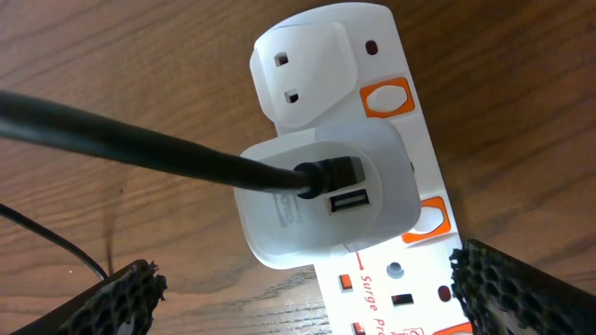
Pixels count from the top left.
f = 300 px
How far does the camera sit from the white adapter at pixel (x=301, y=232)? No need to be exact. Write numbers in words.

eleven centimetres

